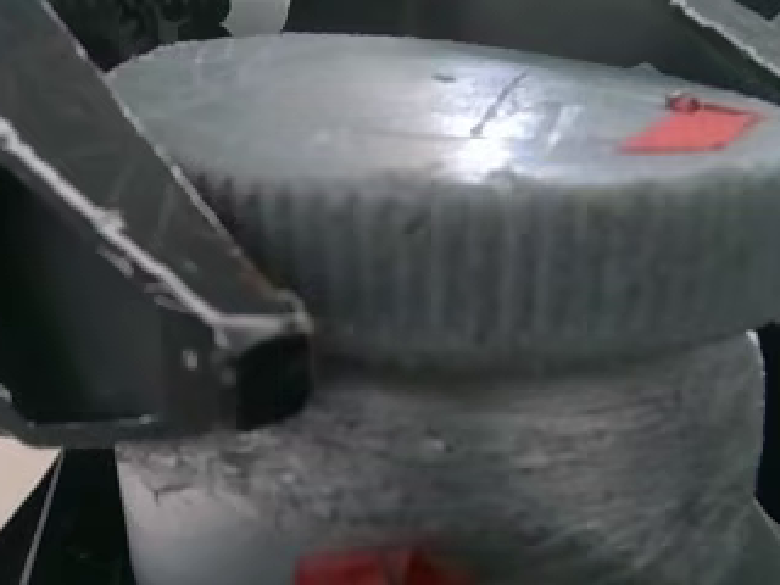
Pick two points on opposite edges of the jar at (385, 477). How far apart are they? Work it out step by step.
Actual size ~ 4.0 cm
Opposite edges: (120, 477), (754, 477)
Size in the image = 754 - 120 = 634 px
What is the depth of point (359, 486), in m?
0.054
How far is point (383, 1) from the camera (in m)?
0.113
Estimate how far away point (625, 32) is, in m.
0.078
